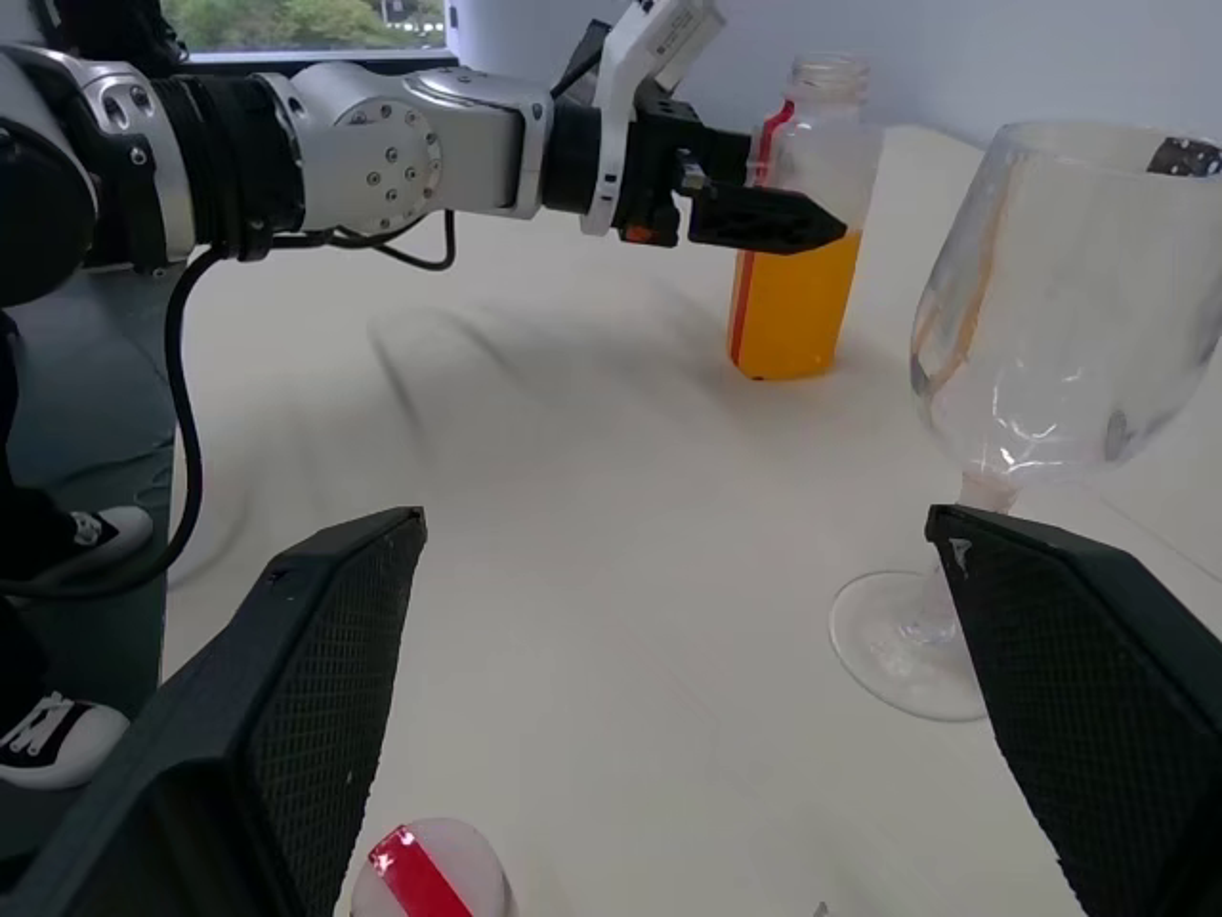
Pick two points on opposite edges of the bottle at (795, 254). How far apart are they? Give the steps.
Actual size ≈ 15.5 cm
Edge pixels: (768, 380), (838, 57)
Size in pixels = √((838 − 768)² + (380 − 57)²) = 330 px
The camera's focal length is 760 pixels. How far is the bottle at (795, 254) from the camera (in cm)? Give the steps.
Depth = focal length × actual size / size in pixels = 760 × 15.5 / 330 = 35.7 cm
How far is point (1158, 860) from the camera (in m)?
0.063
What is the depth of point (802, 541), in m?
0.310
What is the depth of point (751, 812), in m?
0.220
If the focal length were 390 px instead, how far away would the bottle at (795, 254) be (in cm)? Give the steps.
Depth = focal length × actual size / size in pixels = 390 × 15.5 / 330 = 18.3 cm
